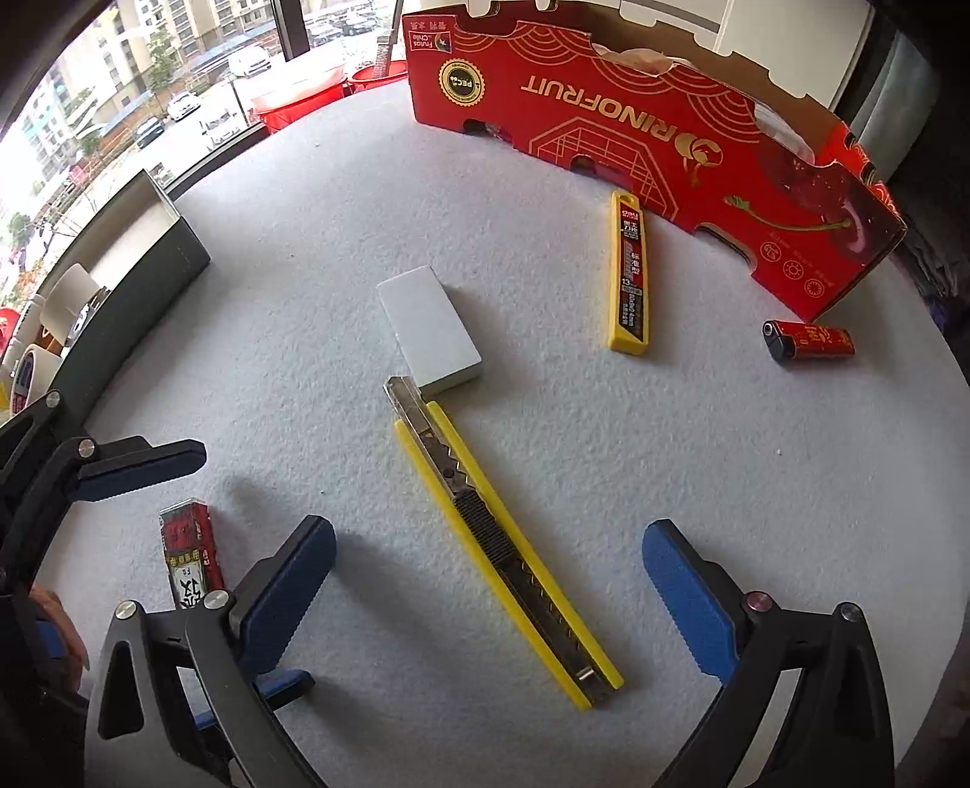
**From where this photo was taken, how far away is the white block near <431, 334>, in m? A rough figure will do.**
About 0.12 m.

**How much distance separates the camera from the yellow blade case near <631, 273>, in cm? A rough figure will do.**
About 14 cm.

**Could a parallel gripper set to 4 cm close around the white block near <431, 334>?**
Yes.

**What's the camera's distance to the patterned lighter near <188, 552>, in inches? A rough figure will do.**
About 4 in.

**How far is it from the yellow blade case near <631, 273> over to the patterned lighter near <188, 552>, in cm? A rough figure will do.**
About 20 cm.

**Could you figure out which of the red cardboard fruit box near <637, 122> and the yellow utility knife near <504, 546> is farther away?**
The red cardboard fruit box.

